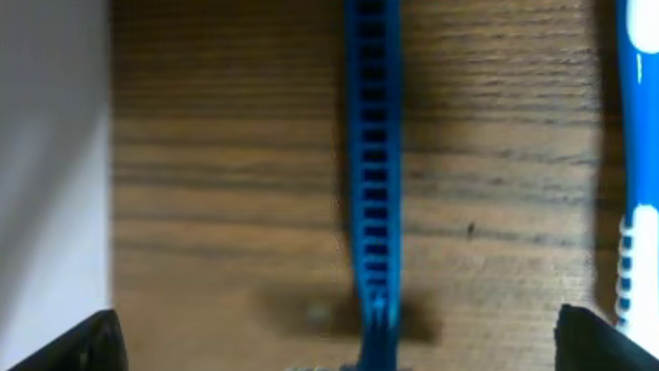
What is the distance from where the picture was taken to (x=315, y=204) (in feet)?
0.46

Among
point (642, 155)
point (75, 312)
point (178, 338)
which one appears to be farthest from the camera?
point (178, 338)

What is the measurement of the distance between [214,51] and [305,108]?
0.03 metres

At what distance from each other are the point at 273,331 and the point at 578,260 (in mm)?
79

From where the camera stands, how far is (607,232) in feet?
0.42

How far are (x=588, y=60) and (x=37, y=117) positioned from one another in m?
0.11

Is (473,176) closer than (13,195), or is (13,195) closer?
(13,195)

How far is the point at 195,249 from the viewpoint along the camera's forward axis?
0.494ft

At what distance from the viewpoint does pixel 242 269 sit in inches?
5.91

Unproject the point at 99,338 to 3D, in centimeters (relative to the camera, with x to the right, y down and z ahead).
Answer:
(-3.5, 2.3, 8.9)

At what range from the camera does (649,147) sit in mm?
111

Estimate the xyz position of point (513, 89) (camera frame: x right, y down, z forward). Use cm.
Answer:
(4.0, -2.1, 12.1)

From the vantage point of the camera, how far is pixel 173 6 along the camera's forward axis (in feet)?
0.42

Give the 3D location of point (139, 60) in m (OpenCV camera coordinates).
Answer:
(-0.046, -0.030, 0.134)

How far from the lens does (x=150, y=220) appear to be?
5.91 inches

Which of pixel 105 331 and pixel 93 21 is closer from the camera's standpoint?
pixel 105 331

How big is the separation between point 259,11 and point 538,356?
107 millimetres

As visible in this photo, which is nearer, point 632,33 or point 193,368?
point 632,33

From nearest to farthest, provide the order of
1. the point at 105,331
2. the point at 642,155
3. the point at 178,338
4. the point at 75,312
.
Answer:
the point at 105,331, the point at 642,155, the point at 75,312, the point at 178,338

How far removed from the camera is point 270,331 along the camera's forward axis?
0.510 feet

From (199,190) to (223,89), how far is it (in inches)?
1.09

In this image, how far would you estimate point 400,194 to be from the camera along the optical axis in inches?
5.28
